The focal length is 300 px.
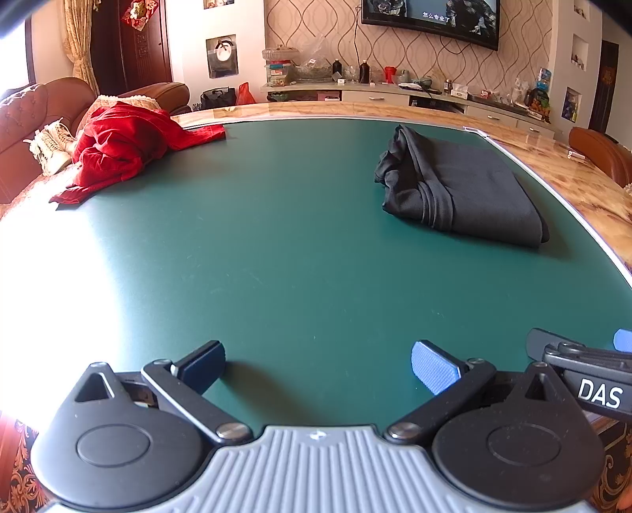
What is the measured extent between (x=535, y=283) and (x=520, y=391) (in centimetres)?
18.0

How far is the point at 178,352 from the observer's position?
6.01 inches

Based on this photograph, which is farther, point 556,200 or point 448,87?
point 448,87

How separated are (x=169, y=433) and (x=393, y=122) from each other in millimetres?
606

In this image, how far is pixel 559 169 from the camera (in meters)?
0.479

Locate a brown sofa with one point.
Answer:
(35,118)

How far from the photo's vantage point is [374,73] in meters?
1.870

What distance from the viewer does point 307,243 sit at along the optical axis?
0.226 metres

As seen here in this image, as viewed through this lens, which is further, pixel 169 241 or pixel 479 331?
pixel 169 241

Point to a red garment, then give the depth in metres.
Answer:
[122, 146], 0.323 metres

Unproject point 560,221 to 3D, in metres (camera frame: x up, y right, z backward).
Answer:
(0.062, 0.301, -0.272)

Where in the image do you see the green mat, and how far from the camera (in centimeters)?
[296,245], 22.4 centimeters

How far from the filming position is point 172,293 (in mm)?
186

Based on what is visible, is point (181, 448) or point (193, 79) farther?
point (193, 79)

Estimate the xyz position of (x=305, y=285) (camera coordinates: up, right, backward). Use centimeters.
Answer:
(-0.9, -0.9, -19.2)

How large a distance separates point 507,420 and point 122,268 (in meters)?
0.262

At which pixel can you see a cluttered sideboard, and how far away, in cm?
[395, 89], 176.1 cm

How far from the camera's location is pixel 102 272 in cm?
20.2

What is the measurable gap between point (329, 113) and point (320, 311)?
1.664 feet

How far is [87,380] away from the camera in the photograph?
0.222 feet

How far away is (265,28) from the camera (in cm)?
163.8

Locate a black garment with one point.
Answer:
(466, 190)
